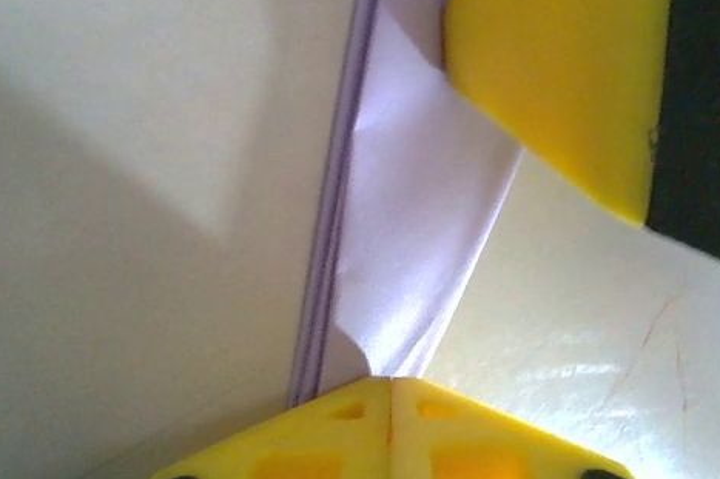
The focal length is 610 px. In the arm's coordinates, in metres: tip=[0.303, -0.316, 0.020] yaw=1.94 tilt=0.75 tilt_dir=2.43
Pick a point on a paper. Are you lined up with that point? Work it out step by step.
Paper: at (410, 188)
Spot straight below the gripper: (378, 404)
Error right in the picture ~ 0.006 m
Error up in the picture ~ 0.034 m
Picture right, in the arm's axes = (cos(yaw), sin(yaw)) = (cos(1.94), sin(1.94)) = (-0.361, 0.933)
Picture up, in the arm's axes = (-sin(yaw), cos(yaw)) = (-0.933, -0.361)
Move = error right * picture right + error up * picture up = 0.006 * (-0.361, 0.933) + 0.034 * (-0.933, -0.361) = (-0.034, -0.007) m
New position = tip + move = (0.303, -0.316) + (-0.034, -0.007) = (0.269, -0.323) m
Length of the move = sqrt((-0.034)**2 + (-0.007)**2) = 0.035 m
Lined up (within 0.02 m)? 0.035 >= 0.02, so no
